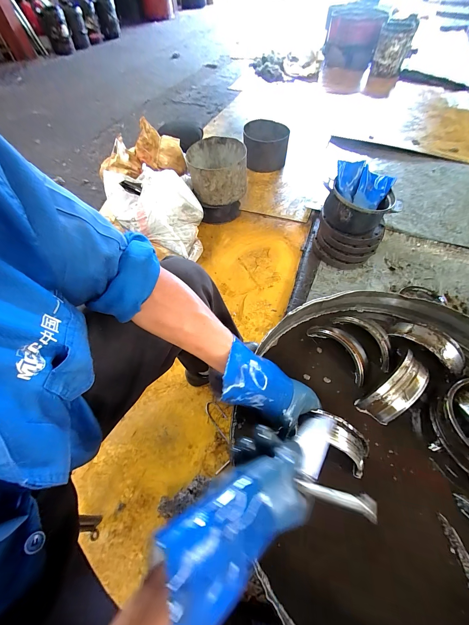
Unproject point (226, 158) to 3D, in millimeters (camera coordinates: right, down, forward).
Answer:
(-41, -776, 1240)

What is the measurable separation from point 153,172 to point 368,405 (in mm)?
1121

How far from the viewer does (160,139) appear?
110.0cm

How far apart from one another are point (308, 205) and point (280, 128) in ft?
1.673

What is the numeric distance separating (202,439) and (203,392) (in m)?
0.144

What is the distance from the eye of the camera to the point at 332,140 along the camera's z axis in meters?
1.642

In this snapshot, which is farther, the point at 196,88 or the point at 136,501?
the point at 196,88

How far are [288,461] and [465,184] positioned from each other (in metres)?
1.842

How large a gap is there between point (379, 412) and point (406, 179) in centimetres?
155.9

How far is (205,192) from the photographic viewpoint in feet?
3.845

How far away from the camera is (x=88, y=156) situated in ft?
5.346

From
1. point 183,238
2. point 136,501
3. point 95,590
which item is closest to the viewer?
point 95,590

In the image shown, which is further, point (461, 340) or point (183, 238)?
point (183, 238)

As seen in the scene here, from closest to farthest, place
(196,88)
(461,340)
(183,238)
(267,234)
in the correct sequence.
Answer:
1. (461,340)
2. (183,238)
3. (267,234)
4. (196,88)

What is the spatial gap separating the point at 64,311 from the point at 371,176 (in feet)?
3.682

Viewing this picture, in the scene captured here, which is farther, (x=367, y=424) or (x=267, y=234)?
(x=267, y=234)

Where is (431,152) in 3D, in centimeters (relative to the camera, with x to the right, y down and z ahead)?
(125.6, -102.2, 156.8)

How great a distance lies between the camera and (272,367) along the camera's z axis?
0.386 m

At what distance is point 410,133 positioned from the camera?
1.793 m

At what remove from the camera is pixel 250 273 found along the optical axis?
1130 mm

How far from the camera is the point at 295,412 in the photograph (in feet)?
1.208

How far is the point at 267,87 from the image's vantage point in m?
2.172

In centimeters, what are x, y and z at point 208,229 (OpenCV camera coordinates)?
(-13.8, -43.3, 128.4)
